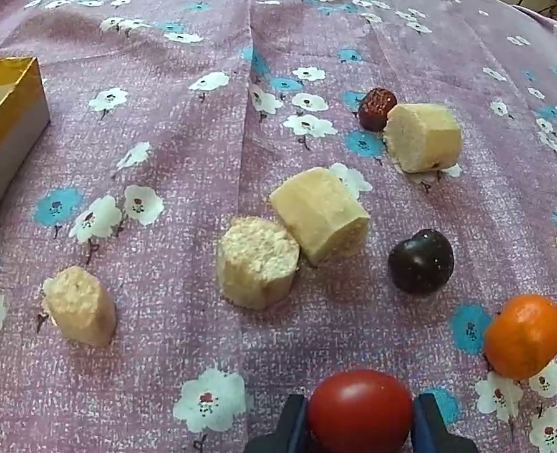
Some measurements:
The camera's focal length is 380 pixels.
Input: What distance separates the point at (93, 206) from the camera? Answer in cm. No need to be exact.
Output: Estimated at 16 centimeters.
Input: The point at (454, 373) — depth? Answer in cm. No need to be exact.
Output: It's about 13 centimeters away.
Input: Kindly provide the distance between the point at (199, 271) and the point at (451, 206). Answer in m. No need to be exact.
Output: approx 0.13 meters
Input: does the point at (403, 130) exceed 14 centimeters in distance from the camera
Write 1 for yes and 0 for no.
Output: 1
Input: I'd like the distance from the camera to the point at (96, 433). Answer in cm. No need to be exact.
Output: Looks like 11 centimeters.
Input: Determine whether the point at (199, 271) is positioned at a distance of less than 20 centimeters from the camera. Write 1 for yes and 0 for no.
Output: 1
